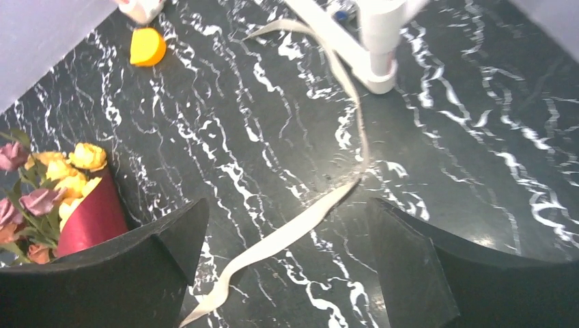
Question: Is it the red paper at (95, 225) or the cream ribbon that's closer to the gripper fingers?
Answer: The cream ribbon

